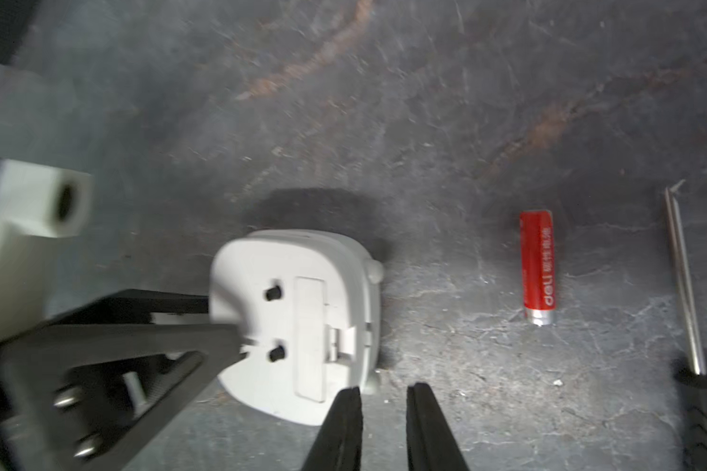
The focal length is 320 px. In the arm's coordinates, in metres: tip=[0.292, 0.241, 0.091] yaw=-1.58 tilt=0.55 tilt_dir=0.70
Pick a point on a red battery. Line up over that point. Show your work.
Red battery: pixel (538, 266)
Where the gripper would land: (441, 323)
Gap right in the image ~ 0.045 m
Gap up in the image ~ 0.033 m
Image right, in the arm's axes = (cos(yaw), sin(yaw)) = (cos(-1.58), sin(-1.58)) = (-0.009, -1.000)
Image up, in the arm's axes = (-sin(yaw), cos(yaw)) = (1.000, -0.009)
Move = gap right * image right + gap up * image up = 0.045 * (-0.009, -1.000) + 0.033 * (1.000, -0.009) = (0.033, -0.045) m
Target = tip + move = (0.292, 0.241) + (0.033, -0.045) = (0.325, 0.196) m
Distance to move = sqrt(0.033**2 + (-0.045)**2) = 0.056 m
Lined up to begin with (within 0.02 m)? 0.056 >= 0.02, so no
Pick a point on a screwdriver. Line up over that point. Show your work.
Screwdriver: pixel (703, 423)
Where the gripper would land: (441, 323)
Gap right in the image ~ 0.105 m
Gap up in the image ~ -0.020 m
Image right, in the arm's axes = (cos(yaw), sin(yaw)) = (cos(-1.58), sin(-1.58)) = (-0.009, -1.000)
Image up, in the arm's axes = (-sin(yaw), cos(yaw)) = (1.000, -0.009)
Move = gap right * image right + gap up * image up = 0.105 * (-0.009, -1.000) + (-0.020) * (1.000, -0.009) = (-0.021, -0.105) m
Target = tip + move = (0.292, 0.241) + (-0.021, -0.105) = (0.271, 0.136) m
Distance to move = sqrt((-0.021)**2 + (-0.105)**2) = 0.107 m
Lined up to begin with (within 0.02 m)? 0.107 >= 0.02, so no
